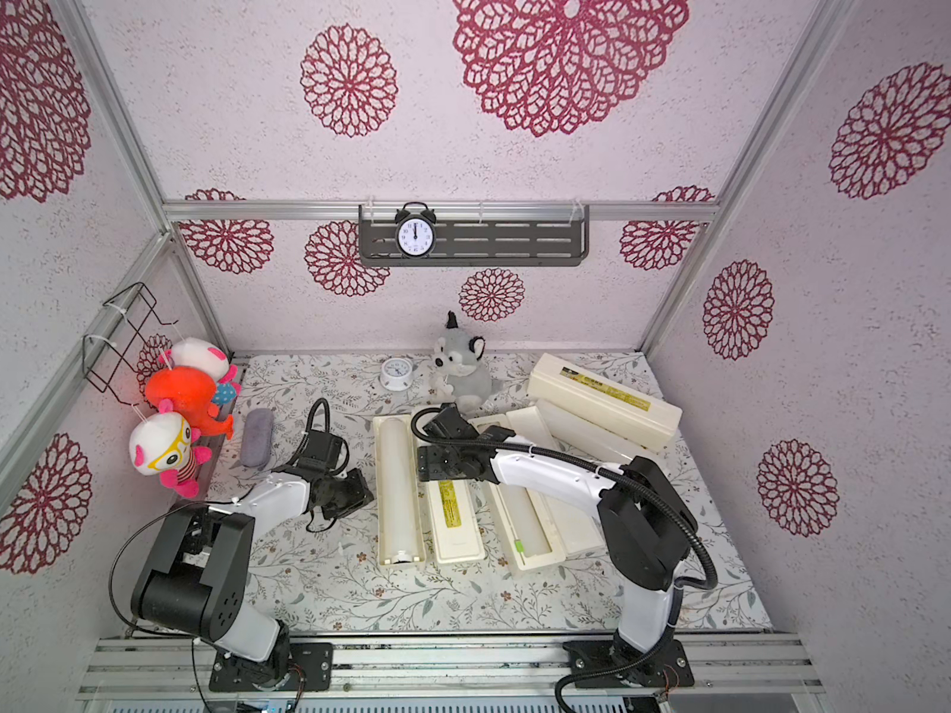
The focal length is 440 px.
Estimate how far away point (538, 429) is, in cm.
98.3
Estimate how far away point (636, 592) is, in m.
0.575
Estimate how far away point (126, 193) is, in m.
0.859
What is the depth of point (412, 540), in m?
0.850
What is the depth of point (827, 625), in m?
0.737
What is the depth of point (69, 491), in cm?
72.2
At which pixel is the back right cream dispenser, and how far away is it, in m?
(654, 423), 0.987 m
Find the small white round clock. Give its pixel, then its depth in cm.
(396, 372), 114.7 cm
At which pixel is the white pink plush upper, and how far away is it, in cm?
(198, 353), 96.0 cm
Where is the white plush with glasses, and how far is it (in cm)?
(163, 445), 81.6 cm
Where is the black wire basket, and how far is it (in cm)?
(110, 355), 76.6 cm
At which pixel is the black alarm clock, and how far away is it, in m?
(415, 233), 0.917 m
